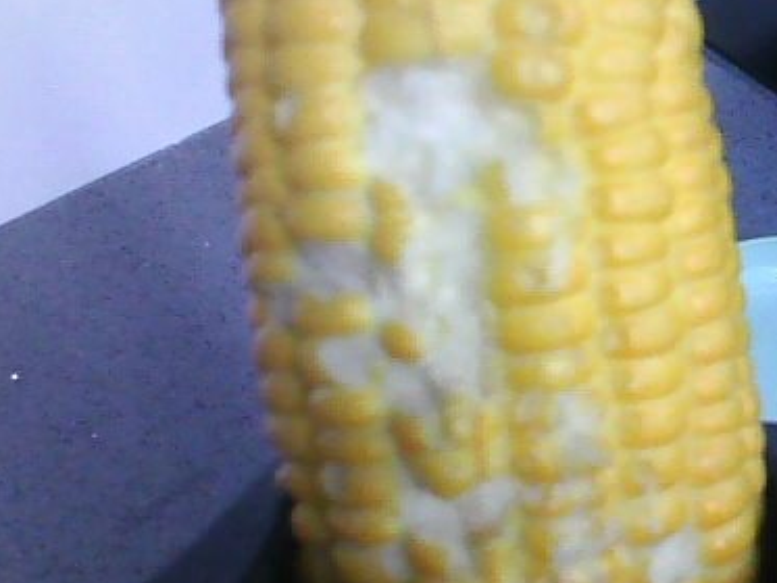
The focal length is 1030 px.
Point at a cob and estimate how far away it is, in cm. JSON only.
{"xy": [490, 250], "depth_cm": 8.6}
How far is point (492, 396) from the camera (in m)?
0.086
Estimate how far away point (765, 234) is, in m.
0.617
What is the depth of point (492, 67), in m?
0.085
